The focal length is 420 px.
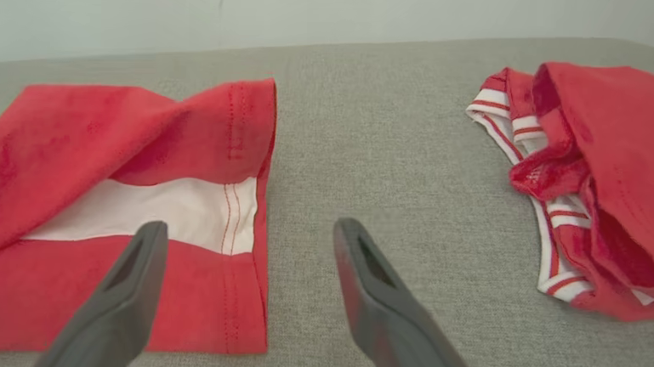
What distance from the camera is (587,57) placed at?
0.43 meters

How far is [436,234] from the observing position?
0.24 metres

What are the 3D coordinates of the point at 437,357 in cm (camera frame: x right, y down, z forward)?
(1.9, 2.9, 7.1)

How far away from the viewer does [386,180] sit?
26.9 centimetres

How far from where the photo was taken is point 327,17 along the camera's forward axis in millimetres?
583

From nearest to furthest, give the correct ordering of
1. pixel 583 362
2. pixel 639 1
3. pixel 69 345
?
pixel 69 345, pixel 583 362, pixel 639 1

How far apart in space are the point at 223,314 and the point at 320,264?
60mm

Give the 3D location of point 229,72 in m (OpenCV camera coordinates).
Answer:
(-0.090, -0.102, 0.382)

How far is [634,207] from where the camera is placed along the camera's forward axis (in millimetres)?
215

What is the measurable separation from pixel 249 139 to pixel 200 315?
0.281 ft

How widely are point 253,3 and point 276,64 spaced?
0.22 metres

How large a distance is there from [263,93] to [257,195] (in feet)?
0.21

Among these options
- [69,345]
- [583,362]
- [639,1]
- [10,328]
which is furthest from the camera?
[639,1]

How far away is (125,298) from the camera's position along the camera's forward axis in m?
0.08

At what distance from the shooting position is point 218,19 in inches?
22.86

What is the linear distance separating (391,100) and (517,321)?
192mm

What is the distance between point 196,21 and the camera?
57.9 cm

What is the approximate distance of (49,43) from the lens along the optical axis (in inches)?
23.20

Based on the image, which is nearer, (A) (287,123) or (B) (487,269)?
(B) (487,269)

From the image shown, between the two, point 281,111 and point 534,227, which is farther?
point 281,111

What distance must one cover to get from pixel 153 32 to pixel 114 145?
0.48 m

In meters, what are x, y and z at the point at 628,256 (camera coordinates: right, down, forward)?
(0.137, 0.034, 0.206)
